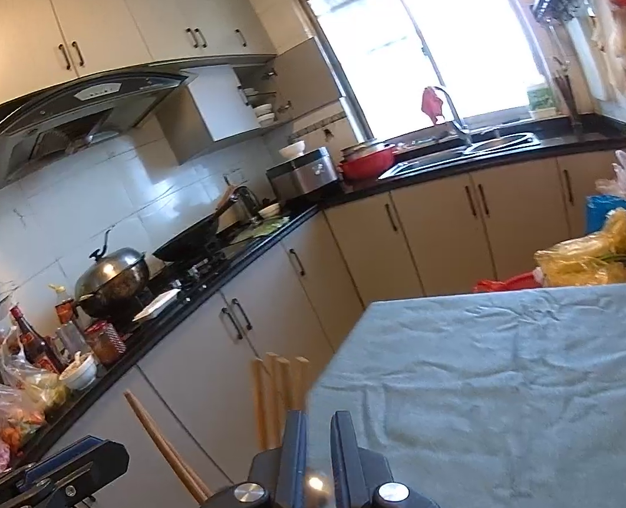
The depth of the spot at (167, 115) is 166cm.
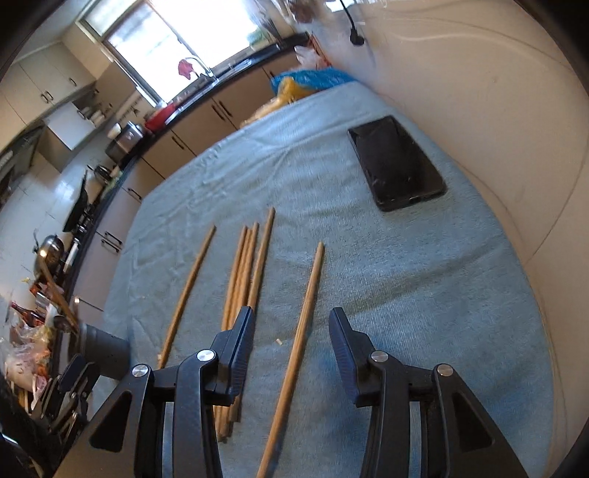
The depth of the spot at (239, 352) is 8cm.
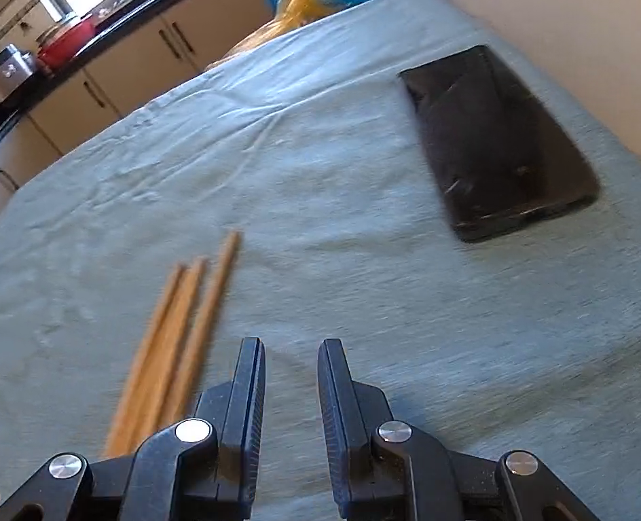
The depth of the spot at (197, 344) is 20cm.
